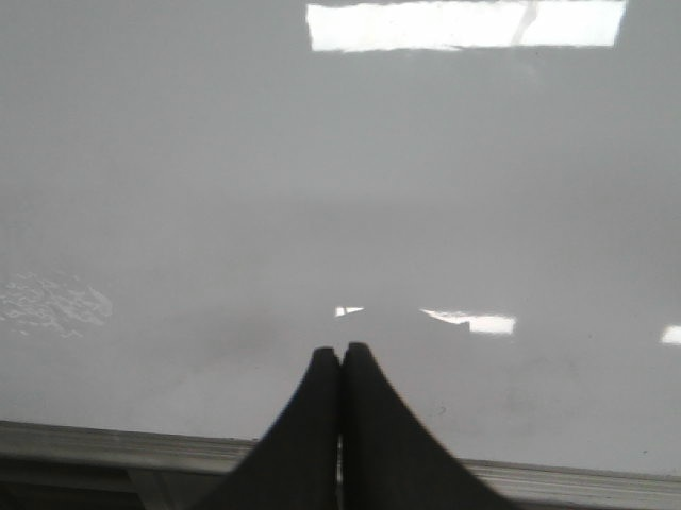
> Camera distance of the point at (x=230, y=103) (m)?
about 0.301 m
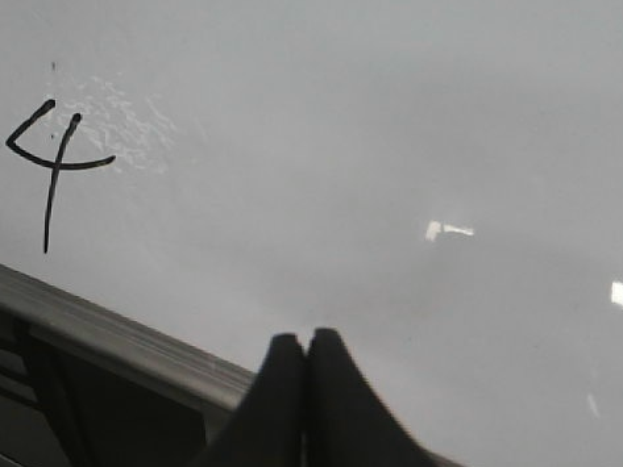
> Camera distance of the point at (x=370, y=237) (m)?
about 0.269 m
